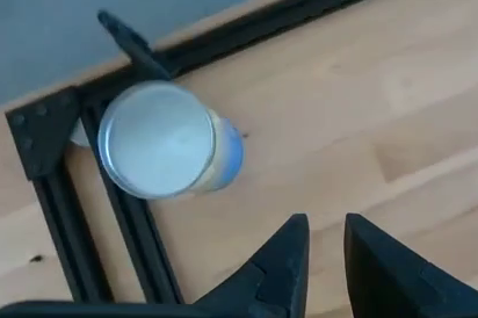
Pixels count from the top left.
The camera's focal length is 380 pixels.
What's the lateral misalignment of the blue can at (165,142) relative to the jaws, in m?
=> Left: 0.082 metres
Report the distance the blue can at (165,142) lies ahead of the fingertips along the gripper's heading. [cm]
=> 11.3 centimetres
